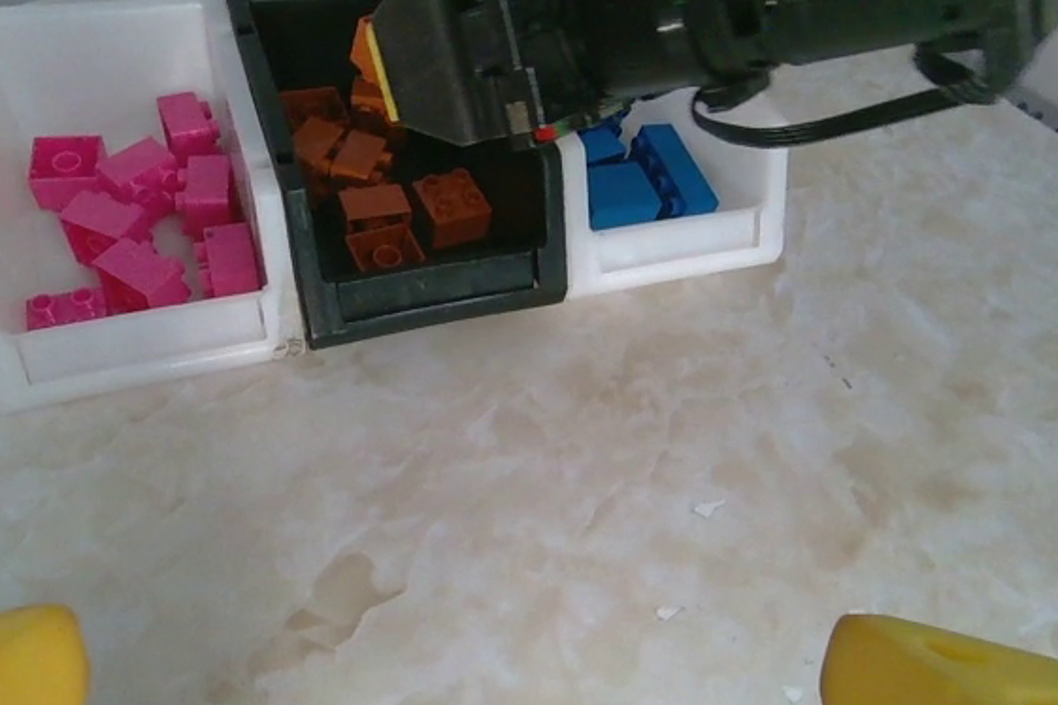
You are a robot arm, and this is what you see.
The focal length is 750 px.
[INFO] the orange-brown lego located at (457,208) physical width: 3.0 cm
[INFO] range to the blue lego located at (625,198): 37.3 cm
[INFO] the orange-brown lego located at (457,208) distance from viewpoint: 37.5 cm
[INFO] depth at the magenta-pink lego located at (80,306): 30.9 cm
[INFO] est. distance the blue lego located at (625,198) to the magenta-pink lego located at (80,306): 25.9 cm
